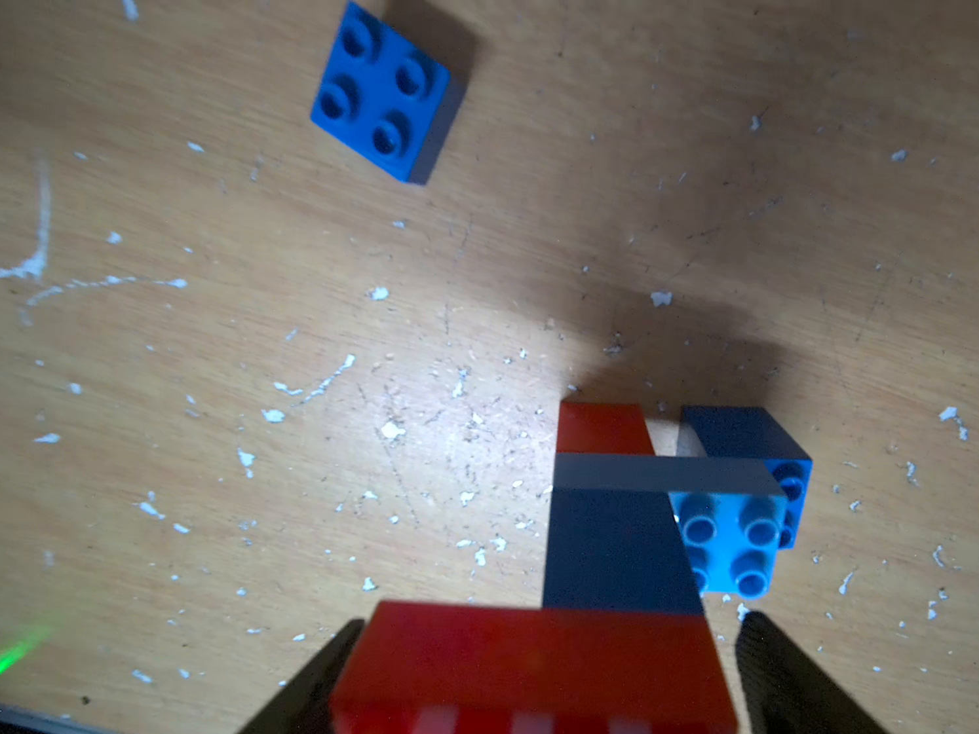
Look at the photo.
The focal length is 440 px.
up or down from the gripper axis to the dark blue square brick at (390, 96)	up
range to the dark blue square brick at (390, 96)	4.9 in
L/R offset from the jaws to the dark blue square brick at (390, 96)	left: 1.8 in
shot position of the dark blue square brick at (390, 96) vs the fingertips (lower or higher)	higher
